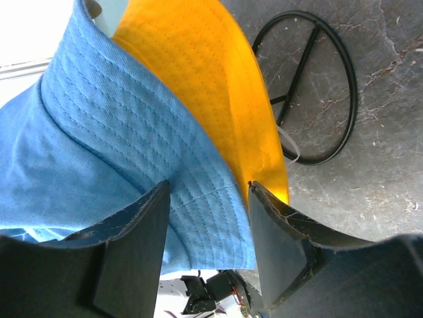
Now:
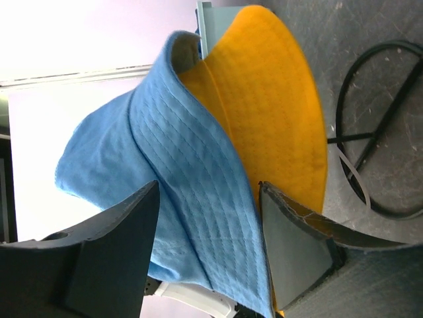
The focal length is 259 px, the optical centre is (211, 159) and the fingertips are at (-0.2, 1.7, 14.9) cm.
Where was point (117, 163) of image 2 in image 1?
[51, 168]
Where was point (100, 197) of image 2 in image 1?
[43, 215]
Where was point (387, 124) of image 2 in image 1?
[296, 85]
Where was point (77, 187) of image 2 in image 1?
[3, 218]
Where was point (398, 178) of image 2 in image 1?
[313, 129]
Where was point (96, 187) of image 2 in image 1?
[32, 206]
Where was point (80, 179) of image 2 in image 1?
[4, 207]
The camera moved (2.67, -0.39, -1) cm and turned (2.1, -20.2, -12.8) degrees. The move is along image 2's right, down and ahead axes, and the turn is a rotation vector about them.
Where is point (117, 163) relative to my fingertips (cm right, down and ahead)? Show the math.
Match in image 1: (51, 168)
Lens distortion: small
With the camera's turn undone = (51, 168) rotated by (-2.1, 20.2, 12.8) degrees = (158, 154)
Disparity in x = 158 - 117 = 41 px
Pixels from centre = 158 - 211 = -53 px
Depth = (focal length · move right - pixels from centre · move ahead) / disparity = (259 · 2.67 - (-53) · (-1)) / 41 = (691.53 - 53) / 41 = 638.53 / 41 = 15.6 cm
Right of the camera = (x - centre x) · depth / focal length = (117 - 211) · 15.6 / 259 = -5.7 cm
Down from the camera = (y - centre y) · depth / focal length = (163 - 159) · 15.6 / 259 = 0.2 cm
From the fingertips = (right, down, depth) - fingertips = (-5.7, 0.2, 15.6) - (-0.2, 1.7, 14.9) = (-5.5, -1.5, 0.7) cm
Is that point where the fingertips would close? no
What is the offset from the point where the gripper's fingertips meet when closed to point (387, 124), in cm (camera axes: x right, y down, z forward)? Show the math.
Match in image 1: (296, 85)
Lens distortion: small
With the camera's turn undone = (296, 85) rotated by (-2.1, 20.2, 12.8) degrees = (432, 117)
Disparity in x = 432 - 387 = 45 px
Pixels from centre = 432 - 211 = 221 px
Depth = (focal length · move right - pixels from centre · move ahead) / disparity = (259 · 2.67 - 221 · (-1)) / 45 = (691.53 - (-221)) / 45 = 912.53 / 45 = 20.3 cm
Right of the camera ≈ 14.0 cm
Down from the camera ≈ -2.8 cm
From the fingertips = (right, down, depth) - fingertips = (14.0, -2.8, 20.3) - (-0.2, 1.7, 14.9) = (14.2, -4.5, 5.4) cm
Is that point where the fingertips would close? no
